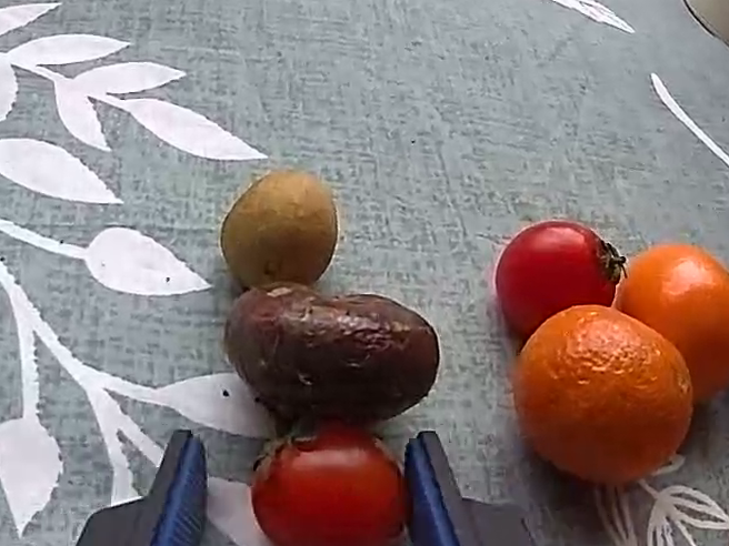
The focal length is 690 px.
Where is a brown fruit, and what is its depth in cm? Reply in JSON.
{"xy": [332, 353], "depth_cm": 11.5}
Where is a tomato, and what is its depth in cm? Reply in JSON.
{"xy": [328, 513], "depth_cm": 10.9}
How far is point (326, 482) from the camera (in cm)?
11.0
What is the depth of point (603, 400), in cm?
12.1
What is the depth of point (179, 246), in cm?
16.2
